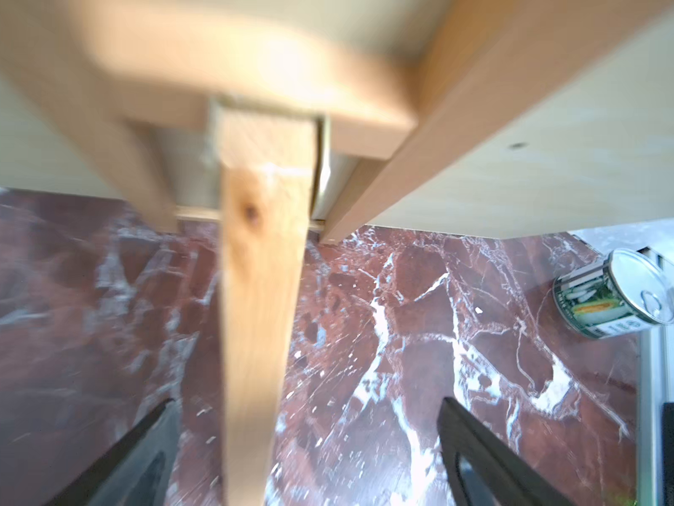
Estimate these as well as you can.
- How much distance separates the camera from the spot at pixel 215,431 (centimeters)? Number only.
= 19.8
- Estimate how far from the lens the spot at pixel 38,203 is. (Unit: centimeters) Number only.
= 22.6
- Checking: how far is the spot at pixel 595,248 from my camera right now (centimeters)? Number only.
= 43.8
